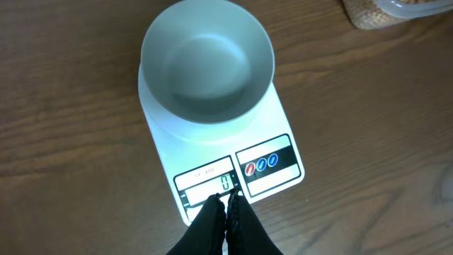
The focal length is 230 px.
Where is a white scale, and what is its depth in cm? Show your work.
Location: (238, 152)
Edge pixels: (157, 149), (281, 105)
Size in the image = sqrt((281 - 157)^2 + (149 - 105)^2) = 132 px
True size ≈ 14.9 cm
Depth = focal length * true size / size in the image = 230 * 14.9 / 132 = 26.0 cm
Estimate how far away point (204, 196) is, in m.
0.253
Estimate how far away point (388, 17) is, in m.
0.285
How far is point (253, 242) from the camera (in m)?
0.060
